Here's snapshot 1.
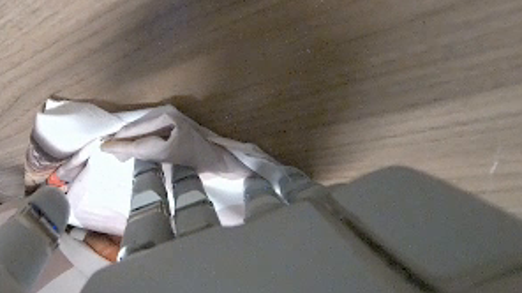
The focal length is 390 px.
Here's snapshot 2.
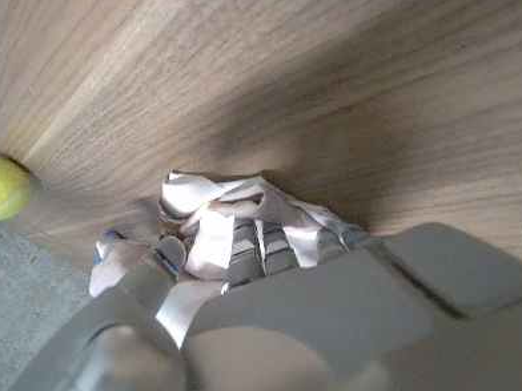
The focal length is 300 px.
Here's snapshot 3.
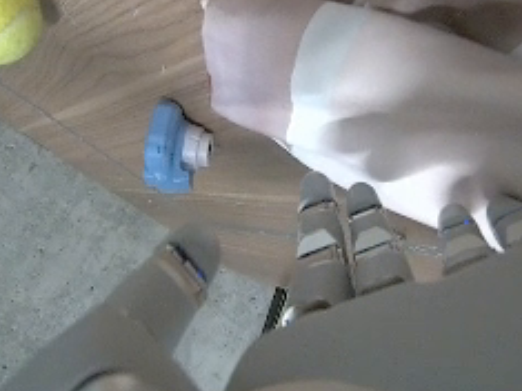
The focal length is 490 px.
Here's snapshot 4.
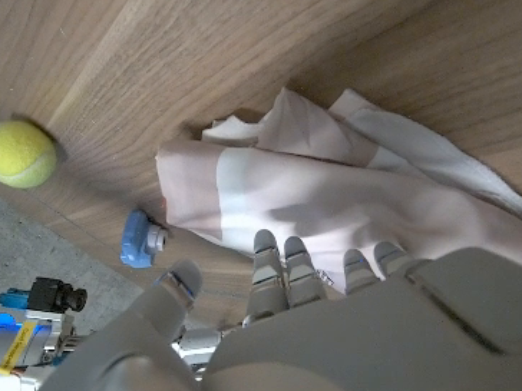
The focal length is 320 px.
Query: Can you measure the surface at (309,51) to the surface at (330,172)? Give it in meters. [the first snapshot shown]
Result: 0.070
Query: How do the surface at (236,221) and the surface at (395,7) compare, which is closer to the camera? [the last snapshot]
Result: surface at (395,7)
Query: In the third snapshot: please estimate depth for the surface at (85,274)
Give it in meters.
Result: 1.260
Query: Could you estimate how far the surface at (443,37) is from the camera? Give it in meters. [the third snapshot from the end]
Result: 0.108
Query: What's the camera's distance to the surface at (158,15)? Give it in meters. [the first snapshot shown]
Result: 0.152
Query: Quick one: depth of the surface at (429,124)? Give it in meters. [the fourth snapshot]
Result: 0.175
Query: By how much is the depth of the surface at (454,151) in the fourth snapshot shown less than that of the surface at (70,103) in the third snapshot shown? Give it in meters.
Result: 0.493
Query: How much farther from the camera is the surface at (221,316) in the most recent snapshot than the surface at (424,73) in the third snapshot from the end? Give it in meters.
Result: 0.679
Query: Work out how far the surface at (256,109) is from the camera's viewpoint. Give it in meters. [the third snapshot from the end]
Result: 0.156
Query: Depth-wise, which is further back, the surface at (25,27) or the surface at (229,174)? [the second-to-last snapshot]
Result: surface at (229,174)
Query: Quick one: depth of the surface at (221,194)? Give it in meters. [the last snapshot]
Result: 0.201
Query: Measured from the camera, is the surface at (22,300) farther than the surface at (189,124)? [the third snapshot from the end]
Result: Yes.
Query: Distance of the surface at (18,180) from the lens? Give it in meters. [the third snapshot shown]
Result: 1.190
